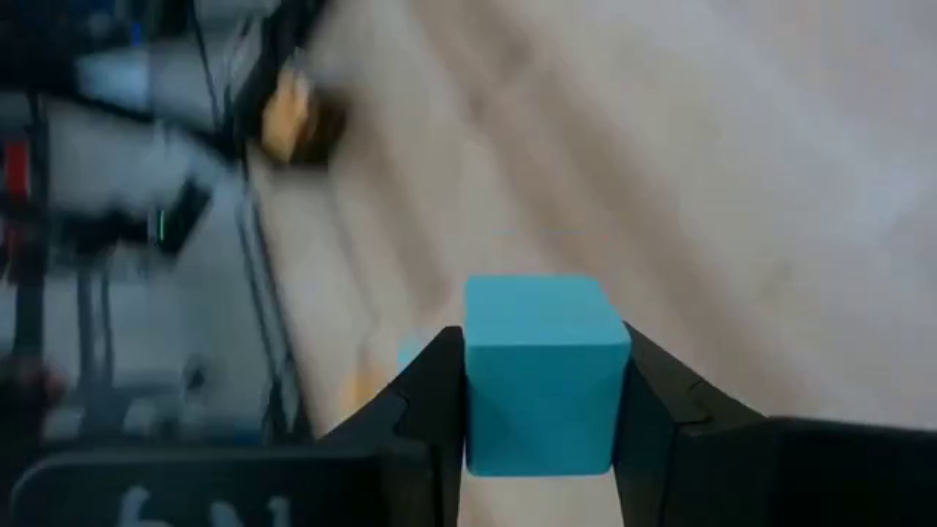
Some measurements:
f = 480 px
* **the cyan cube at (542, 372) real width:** 2.7 cm.
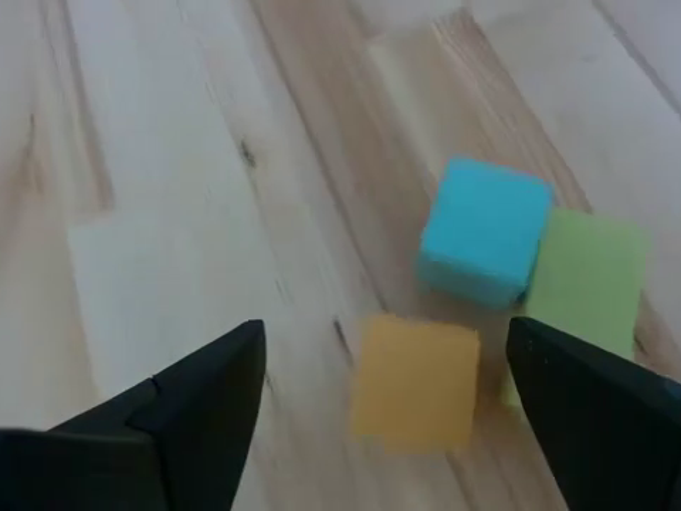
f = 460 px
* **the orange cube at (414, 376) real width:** 2.9 cm.
